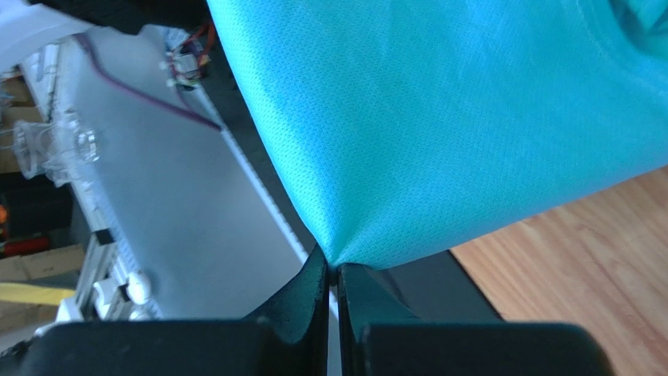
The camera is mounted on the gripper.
Is the spot at pixel (363, 207) in front of the spot at pixel (258, 223), as seen from the camera?

Yes.

Distance from the spot at pixel (397, 257) to the spot at pixel (110, 97)? Roughly is fine.

63 centimetres.

Given the spot at pixel (457, 135) and the spot at pixel (110, 97), return the one closer to the camera.

The spot at pixel (457, 135).

For this image, determine the depth of the spot at pixel (237, 199). Roughly is fine.

42 centimetres.

Is the spot at pixel (266, 4) nearer than 20 centimetres to the camera or not?

Yes.

For this image, determine the depth of the spot at pixel (397, 257). Roughly is fine.

12 centimetres.

